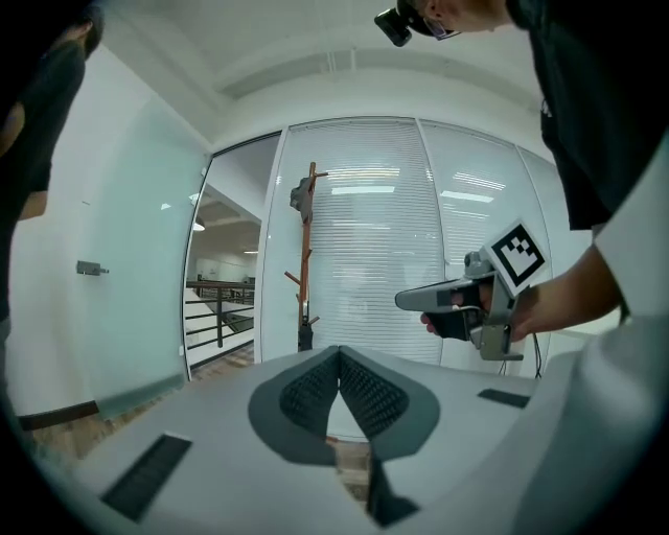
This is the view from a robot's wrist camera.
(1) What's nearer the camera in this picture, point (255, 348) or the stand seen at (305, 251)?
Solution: the stand seen at (305, 251)
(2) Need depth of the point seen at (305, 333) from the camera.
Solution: Its depth is about 66.2 cm.
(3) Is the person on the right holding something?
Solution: Yes, a grey device.
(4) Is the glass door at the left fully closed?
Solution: No, it's open.
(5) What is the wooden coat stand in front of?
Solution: A glass wall with blinds.
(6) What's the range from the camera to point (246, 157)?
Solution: Looks like 135.4 cm.
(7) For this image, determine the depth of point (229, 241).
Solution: Point (229, 241) sits about 262.1 cm away.
